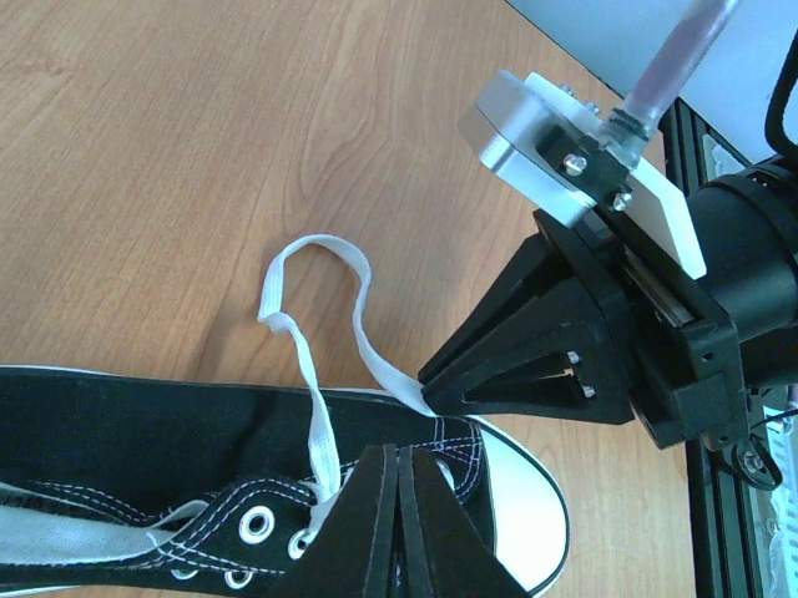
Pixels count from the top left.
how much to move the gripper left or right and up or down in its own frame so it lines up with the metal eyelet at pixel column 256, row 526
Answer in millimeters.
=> left: 40 mm and down: 43 mm
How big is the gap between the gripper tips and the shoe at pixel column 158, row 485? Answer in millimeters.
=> ~95 mm
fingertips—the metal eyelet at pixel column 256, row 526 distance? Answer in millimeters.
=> ~64 mm
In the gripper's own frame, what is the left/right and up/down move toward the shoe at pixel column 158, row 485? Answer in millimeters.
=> left: 74 mm and down: 44 mm
